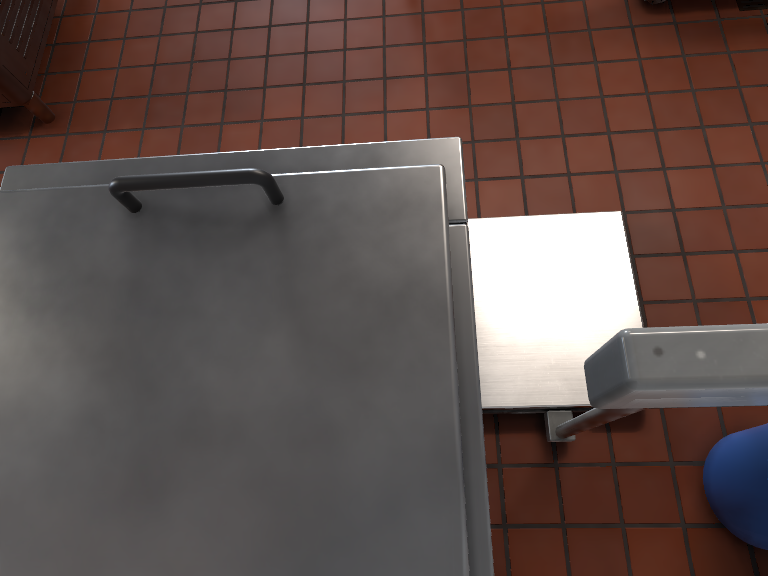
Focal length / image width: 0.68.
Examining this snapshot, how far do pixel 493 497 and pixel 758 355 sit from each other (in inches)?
34.71

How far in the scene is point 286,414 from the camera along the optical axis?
1.406 feet

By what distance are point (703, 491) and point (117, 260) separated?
1.339 metres

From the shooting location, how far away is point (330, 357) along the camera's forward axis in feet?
1.449

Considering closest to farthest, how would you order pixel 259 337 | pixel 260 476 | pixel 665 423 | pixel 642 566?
pixel 260 476, pixel 259 337, pixel 642 566, pixel 665 423

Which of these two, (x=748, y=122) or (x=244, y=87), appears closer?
(x=748, y=122)

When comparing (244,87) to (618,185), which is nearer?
(618,185)

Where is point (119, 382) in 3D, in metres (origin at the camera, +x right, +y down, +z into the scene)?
(-0.225, 0.081, 0.451)

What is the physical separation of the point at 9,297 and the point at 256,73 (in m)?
1.510

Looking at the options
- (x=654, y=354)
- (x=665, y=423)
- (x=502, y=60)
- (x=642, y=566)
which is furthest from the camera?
(x=502, y=60)

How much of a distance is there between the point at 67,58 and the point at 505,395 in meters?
1.908

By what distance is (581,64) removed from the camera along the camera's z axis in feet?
5.553

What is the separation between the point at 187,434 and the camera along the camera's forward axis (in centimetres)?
43.0

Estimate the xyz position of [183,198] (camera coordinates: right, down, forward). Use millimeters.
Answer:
(-193, -86, 510)

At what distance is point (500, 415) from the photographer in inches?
52.70

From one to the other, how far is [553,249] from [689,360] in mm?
904

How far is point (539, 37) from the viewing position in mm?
1744

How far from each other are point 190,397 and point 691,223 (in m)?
1.470

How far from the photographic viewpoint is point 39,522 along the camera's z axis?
1.368ft

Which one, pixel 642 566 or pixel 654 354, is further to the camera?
pixel 642 566

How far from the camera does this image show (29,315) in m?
0.482

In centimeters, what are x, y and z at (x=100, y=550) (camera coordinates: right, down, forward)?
(-21.7, 20.1, 40.6)

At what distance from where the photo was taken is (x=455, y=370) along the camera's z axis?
16.93 inches
